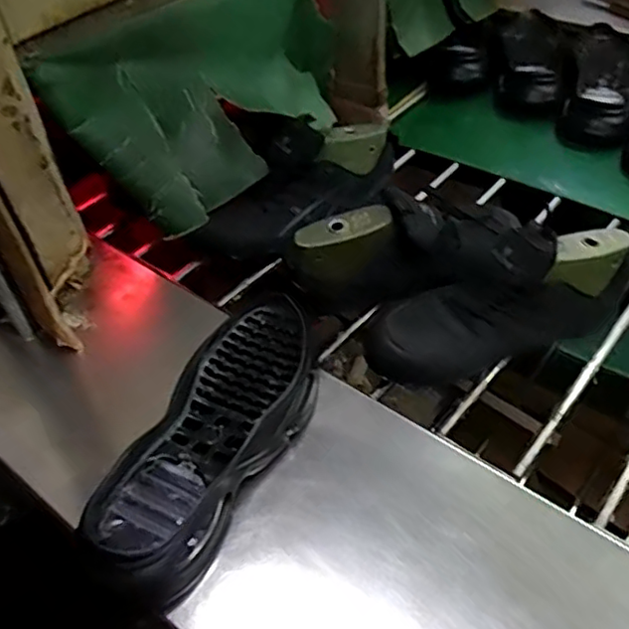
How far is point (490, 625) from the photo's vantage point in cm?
42.4

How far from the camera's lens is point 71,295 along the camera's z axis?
65.0 cm

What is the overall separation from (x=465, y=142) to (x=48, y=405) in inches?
24.69

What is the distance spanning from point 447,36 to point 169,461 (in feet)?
2.64

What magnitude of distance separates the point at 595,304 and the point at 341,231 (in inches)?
9.80

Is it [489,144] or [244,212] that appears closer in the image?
[244,212]

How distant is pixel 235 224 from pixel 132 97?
0.17 meters

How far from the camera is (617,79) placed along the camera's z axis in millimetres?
904

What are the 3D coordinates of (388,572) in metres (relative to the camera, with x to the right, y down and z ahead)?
(0.052, 0.183, 0.452)

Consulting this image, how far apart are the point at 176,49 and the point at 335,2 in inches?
9.67

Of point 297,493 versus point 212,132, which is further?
point 212,132

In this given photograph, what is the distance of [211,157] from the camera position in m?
0.69

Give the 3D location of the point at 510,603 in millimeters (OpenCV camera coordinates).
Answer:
(133, 196, 434)

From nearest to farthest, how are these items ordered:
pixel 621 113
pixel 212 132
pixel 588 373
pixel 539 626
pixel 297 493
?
pixel 539 626
pixel 297 493
pixel 588 373
pixel 212 132
pixel 621 113

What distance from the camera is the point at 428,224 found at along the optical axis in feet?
1.95

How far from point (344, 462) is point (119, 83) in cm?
43.9

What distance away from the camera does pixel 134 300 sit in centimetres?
67.8

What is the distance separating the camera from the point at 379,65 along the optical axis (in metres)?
0.83

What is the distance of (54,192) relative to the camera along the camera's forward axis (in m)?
0.60

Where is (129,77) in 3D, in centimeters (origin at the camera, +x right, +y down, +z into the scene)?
(-18.9, -24.3, 65.4)

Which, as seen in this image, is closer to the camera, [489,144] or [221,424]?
[221,424]

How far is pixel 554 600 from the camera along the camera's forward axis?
43.4 centimetres

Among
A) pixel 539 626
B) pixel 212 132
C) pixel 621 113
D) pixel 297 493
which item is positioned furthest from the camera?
pixel 621 113
